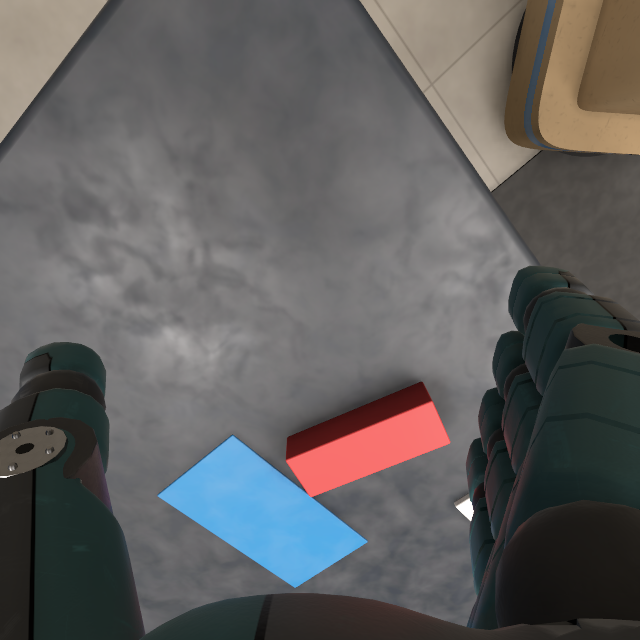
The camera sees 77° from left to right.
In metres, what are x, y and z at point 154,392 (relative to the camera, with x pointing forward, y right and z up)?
(0.386, -0.160, -0.070)

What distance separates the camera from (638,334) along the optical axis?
9.5 cm

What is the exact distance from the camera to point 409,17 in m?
1.026

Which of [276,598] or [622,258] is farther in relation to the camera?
[622,258]

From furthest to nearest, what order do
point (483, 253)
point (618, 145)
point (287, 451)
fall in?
point (618, 145)
point (287, 451)
point (483, 253)

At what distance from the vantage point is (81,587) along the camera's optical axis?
0.243ft

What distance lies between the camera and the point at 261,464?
42.3cm

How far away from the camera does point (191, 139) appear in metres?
0.299

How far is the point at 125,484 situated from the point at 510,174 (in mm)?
1245

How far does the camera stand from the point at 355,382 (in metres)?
0.390

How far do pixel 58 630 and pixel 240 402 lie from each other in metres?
0.332

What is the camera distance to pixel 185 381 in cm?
38.3

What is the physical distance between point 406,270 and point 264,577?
42.1cm

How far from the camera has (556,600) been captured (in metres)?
0.042

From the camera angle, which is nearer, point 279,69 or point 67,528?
point 67,528

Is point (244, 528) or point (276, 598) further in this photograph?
point (244, 528)

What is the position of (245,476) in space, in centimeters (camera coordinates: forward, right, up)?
(42.9, -8.0, -16.8)

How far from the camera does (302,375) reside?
38.5cm

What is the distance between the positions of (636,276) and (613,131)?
581mm

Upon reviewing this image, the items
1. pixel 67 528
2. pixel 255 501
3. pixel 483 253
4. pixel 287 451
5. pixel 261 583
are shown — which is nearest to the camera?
pixel 67 528

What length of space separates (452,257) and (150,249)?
0.835 feet

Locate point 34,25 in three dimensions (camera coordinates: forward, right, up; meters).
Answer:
(1.005, -0.718, 0.741)

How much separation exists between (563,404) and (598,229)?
4.860 feet
